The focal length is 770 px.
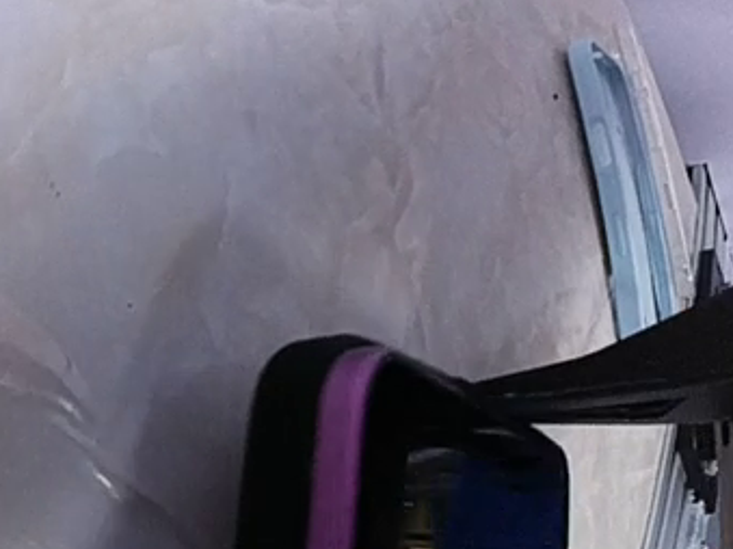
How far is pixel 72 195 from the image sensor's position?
0.386ft

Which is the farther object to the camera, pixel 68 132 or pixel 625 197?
pixel 625 197

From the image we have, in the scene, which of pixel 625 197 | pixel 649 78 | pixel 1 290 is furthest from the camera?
pixel 649 78

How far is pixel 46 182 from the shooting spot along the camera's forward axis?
0.11 m

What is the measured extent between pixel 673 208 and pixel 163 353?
16.77 inches

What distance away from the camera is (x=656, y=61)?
57.9 cm

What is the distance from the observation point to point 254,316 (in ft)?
0.48

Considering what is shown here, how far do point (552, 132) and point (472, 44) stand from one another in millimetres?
66

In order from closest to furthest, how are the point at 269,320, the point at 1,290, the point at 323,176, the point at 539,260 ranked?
the point at 1,290
the point at 269,320
the point at 323,176
the point at 539,260

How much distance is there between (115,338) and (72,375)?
11 millimetres

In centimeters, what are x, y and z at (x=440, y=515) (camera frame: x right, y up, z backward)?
(1.5, -4.9, -15.1)

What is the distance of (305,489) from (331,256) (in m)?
0.07

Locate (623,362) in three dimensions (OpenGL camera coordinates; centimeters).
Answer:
(5.4, -1.8, -15.3)

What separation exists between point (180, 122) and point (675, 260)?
39.2 cm

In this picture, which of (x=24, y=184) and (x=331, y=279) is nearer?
(x=24, y=184)

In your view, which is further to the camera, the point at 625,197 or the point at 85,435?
the point at 625,197

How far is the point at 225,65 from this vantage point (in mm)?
154

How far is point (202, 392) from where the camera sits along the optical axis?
133mm

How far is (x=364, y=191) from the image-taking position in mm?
186

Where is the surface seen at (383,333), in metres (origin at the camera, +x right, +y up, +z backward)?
(0.004, -0.014, -0.182)

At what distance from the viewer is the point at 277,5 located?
0.17 meters

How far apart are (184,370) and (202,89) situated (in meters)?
0.06

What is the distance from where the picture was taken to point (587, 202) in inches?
12.78
